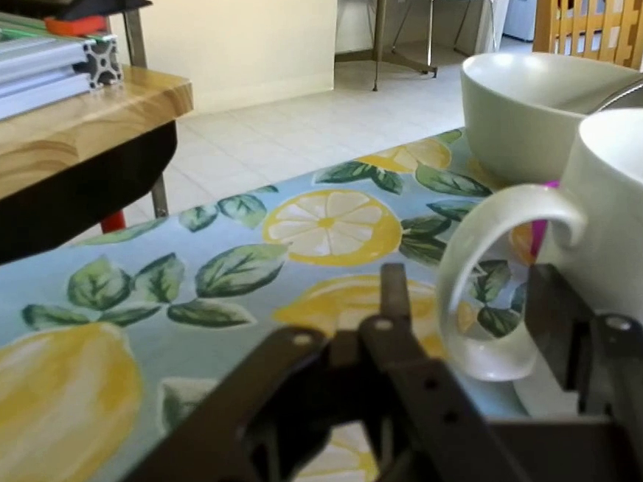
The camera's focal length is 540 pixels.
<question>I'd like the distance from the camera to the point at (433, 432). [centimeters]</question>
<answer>Somewhere near 8.3 cm.</answer>
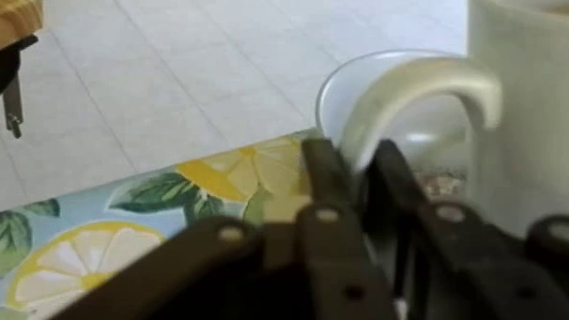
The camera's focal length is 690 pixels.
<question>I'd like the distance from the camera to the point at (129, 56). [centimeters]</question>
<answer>Somewhere near 176.8 cm.</answer>
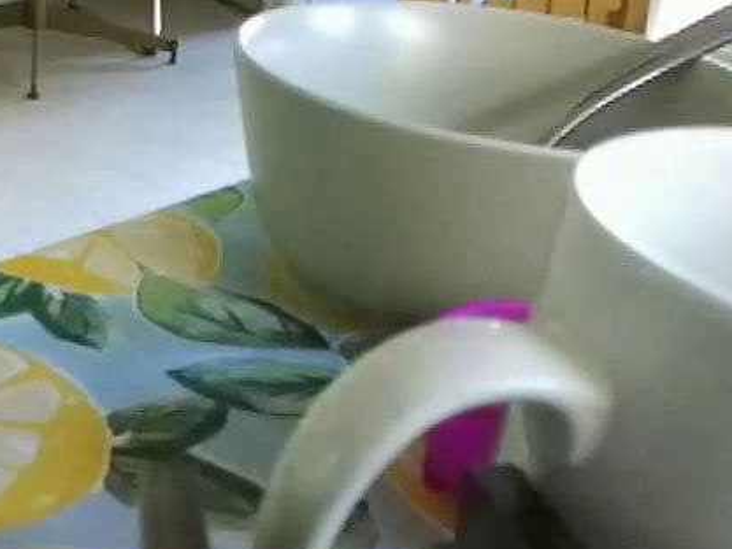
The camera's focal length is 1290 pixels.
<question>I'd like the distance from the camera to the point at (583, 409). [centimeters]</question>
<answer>Somewhere near 15.0 cm.</answer>
